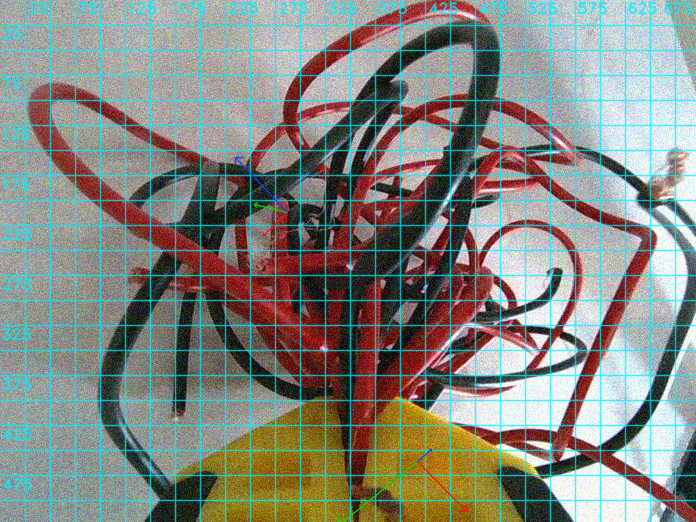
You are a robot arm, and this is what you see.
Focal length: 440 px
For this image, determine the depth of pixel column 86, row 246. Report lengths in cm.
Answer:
10.7 cm.
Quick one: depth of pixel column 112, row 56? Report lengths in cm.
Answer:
11.9 cm.
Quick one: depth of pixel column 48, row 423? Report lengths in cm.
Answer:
9.6 cm.
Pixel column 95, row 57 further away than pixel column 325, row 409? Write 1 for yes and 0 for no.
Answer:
1
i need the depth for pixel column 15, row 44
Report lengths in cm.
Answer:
10.6 cm.
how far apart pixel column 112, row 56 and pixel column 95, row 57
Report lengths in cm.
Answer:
0.5 cm.
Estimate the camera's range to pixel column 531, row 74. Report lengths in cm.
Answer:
26.0 cm.
